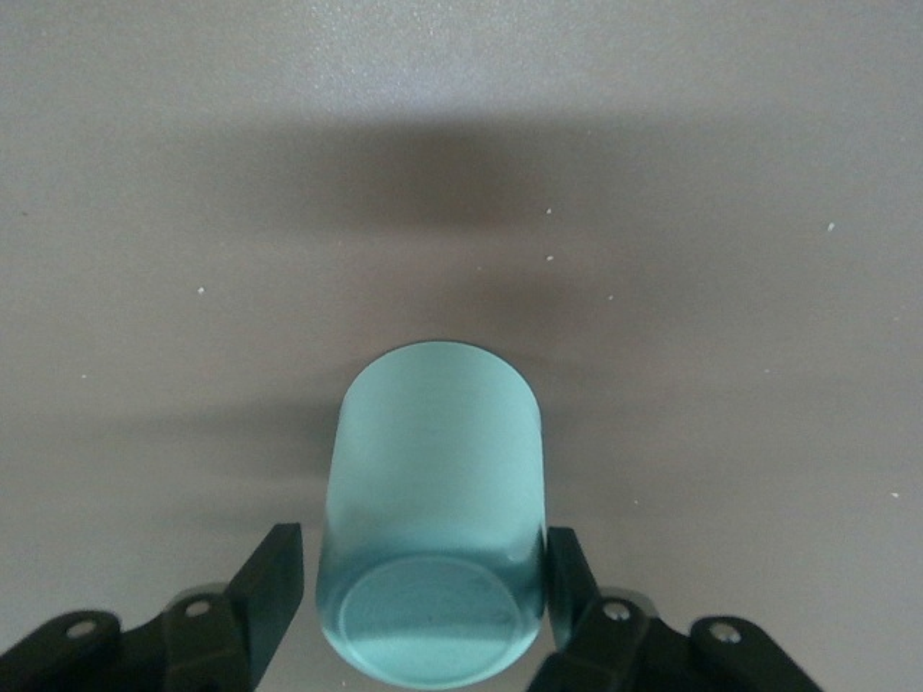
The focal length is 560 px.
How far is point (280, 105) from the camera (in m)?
0.161
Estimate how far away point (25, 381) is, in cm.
19.9
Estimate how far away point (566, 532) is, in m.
0.146
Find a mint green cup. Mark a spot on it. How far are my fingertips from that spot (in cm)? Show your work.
Where the fingertips would meet: pixel (428, 551), depth ≈ 16.4 cm
Mint green cup: pixel (430, 594), depth ≈ 13.0 cm
Forward = object depth − fingertip depth = 13.0 − 16.4 = -3.4 cm
Right of the fingertips ≈ 0.3 cm
Down from the fingertips ≈ -0.2 cm
Total distance = √(forward² + right² + down²) = √((-3.4)² + 0.3² + (-0.2)²) = 3.4 cm
